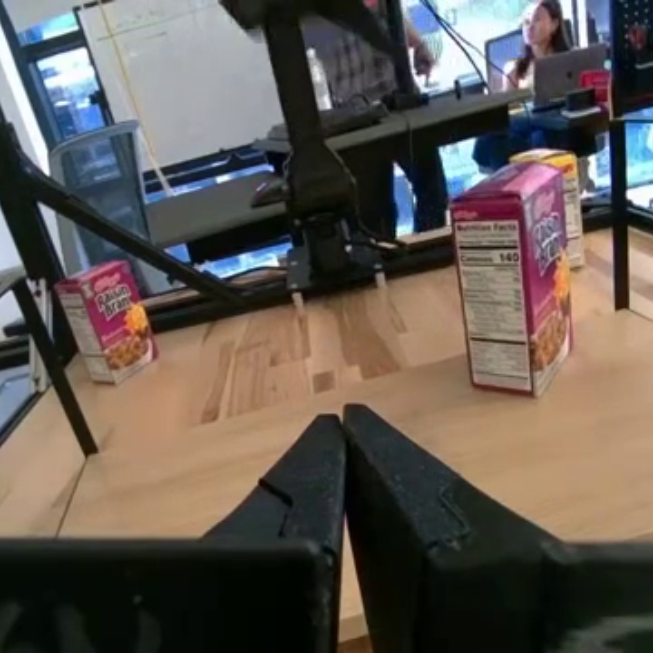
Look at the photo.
Prompt: If I'm looking through this camera, how far away is the pink Raisin Bran cereal box at 512,209?
A: 8.8 inches
B: 12.8 inches
C: 18.5 inches
Response: B

Prompt: Camera view: the pink Raisin Bran cereal box at 512,209 left or right of the gripper?
A: left
B: right
Response: B

Prompt: In the end effector frame, what up/down move lines me up with the pink Raisin Bran cereal box at 512,209?
Response: 0.1 inches up

